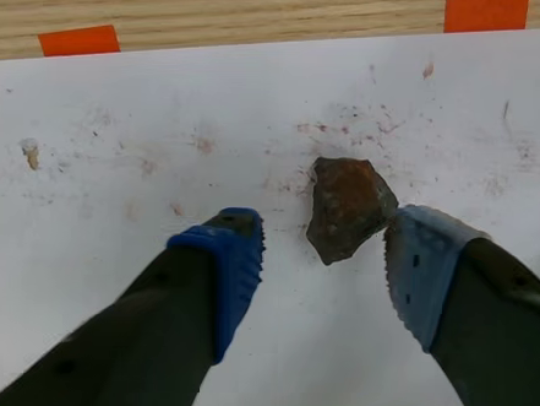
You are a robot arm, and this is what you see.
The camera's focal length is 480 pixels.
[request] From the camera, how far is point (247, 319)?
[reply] Approx. 15.5 centimetres
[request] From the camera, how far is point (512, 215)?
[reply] Approx. 13.8 centimetres
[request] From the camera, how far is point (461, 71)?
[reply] Approx. 12.5 centimetres
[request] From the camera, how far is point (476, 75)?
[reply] Approx. 12.5 centimetres
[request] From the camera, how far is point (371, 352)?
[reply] Approx. 15.7 centimetres
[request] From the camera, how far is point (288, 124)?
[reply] Approx. 13.1 centimetres
